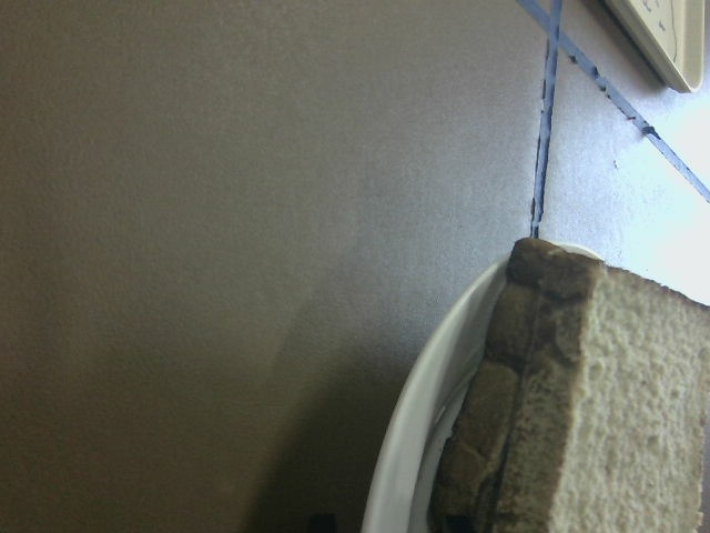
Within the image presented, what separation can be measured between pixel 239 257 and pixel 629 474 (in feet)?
0.432

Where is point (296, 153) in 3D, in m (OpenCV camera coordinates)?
(-0.017, -0.034, 0.153)

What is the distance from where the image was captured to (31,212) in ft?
0.356

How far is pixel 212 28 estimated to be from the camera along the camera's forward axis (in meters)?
0.137

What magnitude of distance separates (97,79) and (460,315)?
0.109m

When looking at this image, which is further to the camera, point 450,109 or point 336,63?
point 450,109

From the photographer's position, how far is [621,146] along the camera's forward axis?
1.005 feet

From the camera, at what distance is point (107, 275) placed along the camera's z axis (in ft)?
0.386

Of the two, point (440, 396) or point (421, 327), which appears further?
point (421, 327)

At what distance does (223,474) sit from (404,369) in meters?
0.071

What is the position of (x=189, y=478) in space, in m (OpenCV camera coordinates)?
(-0.041, 0.052, 0.128)

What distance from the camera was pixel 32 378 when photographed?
108 mm

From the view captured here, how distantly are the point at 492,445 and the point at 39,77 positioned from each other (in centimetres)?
14.6

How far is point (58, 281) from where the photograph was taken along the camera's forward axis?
11.1cm

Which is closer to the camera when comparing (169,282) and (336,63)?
(169,282)

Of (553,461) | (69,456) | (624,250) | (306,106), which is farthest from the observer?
(624,250)

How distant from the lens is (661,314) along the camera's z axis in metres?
0.159

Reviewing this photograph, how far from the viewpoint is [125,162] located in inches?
4.79

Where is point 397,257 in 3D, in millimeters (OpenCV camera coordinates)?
(15, -4, 179)

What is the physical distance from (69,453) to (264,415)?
0.048 meters

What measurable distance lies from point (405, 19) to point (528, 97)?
8.2 centimetres

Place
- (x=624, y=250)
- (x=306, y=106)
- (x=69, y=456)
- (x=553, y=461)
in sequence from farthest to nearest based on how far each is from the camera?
(x=624, y=250)
(x=306, y=106)
(x=553, y=461)
(x=69, y=456)

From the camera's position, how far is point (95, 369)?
0.115 m
